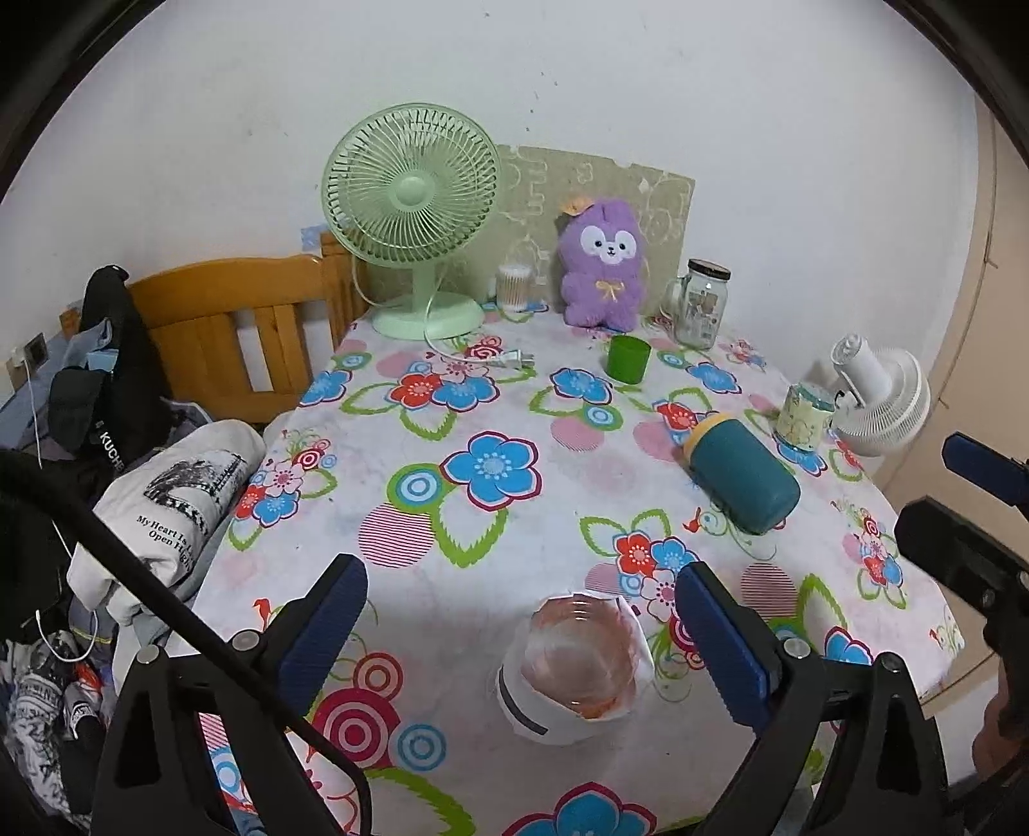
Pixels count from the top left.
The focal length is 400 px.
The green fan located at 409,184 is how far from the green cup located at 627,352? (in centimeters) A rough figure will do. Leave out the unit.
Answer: 32
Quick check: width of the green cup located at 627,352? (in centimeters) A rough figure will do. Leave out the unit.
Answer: 5
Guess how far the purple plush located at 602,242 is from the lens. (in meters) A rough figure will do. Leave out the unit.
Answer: 0.54
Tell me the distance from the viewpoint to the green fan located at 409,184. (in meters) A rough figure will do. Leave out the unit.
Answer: 0.35
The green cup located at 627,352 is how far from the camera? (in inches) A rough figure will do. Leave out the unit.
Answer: 18
